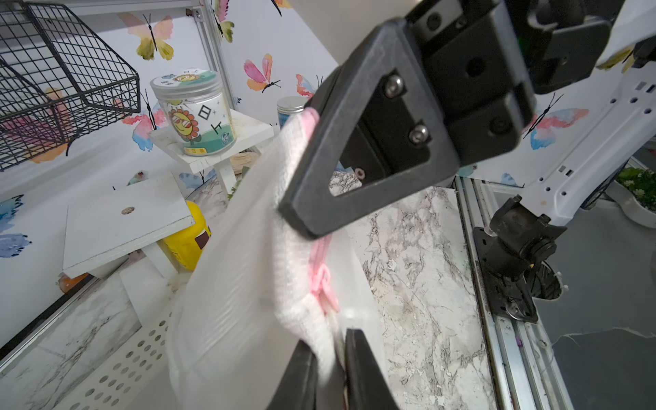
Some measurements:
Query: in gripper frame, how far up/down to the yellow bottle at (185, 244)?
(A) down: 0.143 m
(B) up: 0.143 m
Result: A
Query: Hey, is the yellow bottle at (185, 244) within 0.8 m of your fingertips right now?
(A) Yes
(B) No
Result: A
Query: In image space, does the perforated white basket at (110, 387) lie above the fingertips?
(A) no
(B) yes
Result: A
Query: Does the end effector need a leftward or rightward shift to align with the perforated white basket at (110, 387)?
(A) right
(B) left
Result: B
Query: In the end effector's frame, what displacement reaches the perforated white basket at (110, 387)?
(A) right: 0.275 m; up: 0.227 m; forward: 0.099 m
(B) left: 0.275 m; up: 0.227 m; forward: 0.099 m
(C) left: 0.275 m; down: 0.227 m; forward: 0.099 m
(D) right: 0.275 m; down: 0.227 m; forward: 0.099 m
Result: C
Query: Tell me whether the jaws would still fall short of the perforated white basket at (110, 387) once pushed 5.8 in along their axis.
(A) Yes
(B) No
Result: B
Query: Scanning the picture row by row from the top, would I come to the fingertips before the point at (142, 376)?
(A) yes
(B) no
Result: A
